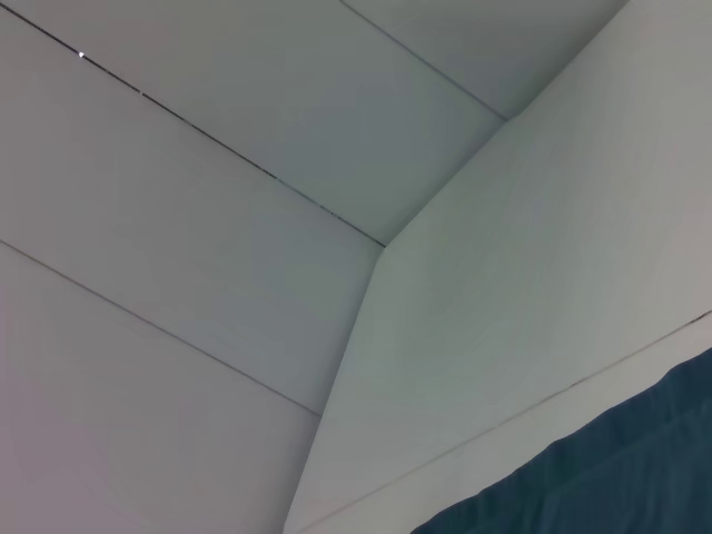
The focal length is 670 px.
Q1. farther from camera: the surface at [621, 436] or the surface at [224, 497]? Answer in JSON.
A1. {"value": "surface at [224, 497]"}

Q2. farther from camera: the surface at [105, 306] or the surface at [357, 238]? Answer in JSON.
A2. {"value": "surface at [357, 238]"}

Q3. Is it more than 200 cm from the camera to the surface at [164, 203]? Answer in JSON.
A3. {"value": false}

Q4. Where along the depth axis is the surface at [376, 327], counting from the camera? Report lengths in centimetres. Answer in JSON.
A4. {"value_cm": 110.9}

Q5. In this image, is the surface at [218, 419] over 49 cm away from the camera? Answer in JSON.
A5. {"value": true}

